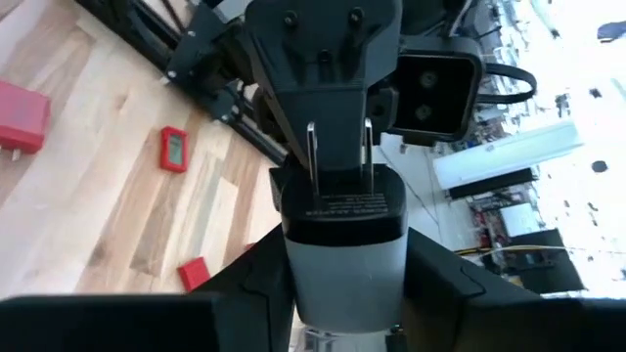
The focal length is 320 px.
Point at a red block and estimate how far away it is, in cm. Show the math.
Position in the image: (192, 272)
Opposite edges: (182, 280), (206, 268)
Span in the image = √((206 − 182)² + (280 − 268)²) = 27 px
Real span ≈ 3.4 cm
Depth = focal length × real span ÷ span in the image = 320 × 3.4 ÷ 27 = 40.3 cm
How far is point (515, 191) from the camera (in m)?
4.456
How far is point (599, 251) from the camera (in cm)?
366.0
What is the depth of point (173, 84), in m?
0.506
